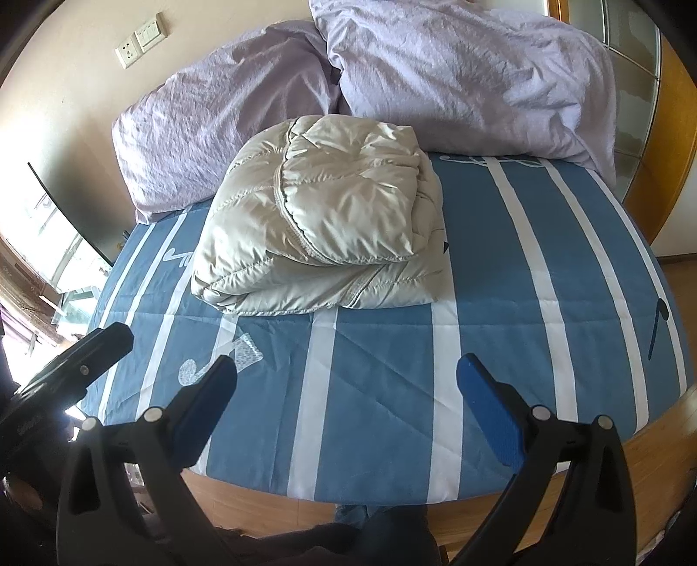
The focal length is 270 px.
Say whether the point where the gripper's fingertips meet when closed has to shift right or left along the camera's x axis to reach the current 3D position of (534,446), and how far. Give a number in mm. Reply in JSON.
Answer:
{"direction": "right", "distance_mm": 51}

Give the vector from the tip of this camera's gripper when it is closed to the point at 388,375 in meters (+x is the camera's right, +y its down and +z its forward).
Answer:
(0.040, 0.054, 0.120)

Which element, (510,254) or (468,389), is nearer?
(468,389)

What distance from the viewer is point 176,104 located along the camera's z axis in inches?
14.62

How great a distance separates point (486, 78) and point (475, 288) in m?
0.36

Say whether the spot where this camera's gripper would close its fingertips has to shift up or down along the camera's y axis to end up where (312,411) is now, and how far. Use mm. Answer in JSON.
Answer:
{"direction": "down", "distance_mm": 90}

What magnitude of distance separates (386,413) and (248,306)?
19.0cm

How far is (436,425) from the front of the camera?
0.21 meters

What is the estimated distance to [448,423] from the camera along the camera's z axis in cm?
21.0

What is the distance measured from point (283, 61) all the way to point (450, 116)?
0.32 metres

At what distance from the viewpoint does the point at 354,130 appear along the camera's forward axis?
0.29m

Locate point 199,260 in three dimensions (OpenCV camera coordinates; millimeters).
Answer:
(-166, -26, 270)

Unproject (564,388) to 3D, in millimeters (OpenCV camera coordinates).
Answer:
(223, 107, 192)

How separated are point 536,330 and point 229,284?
1.075 ft

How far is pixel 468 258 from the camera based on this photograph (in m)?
0.30

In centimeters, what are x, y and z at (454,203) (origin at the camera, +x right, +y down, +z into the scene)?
(15.9, -11.7, 36.2)

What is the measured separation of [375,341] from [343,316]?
0.156 feet

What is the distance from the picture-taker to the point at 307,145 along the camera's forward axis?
28.9cm

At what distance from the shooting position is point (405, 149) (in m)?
0.27

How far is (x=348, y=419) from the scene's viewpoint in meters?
0.23

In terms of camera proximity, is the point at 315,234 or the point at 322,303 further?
the point at 322,303

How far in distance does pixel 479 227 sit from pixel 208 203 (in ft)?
1.74

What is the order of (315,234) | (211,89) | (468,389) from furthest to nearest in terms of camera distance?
(211,89) → (315,234) → (468,389)

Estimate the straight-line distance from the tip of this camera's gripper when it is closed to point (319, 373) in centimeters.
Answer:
15.0

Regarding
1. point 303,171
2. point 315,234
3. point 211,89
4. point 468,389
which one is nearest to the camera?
point 468,389

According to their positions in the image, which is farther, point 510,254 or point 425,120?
point 425,120

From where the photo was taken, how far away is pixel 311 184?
0.24m
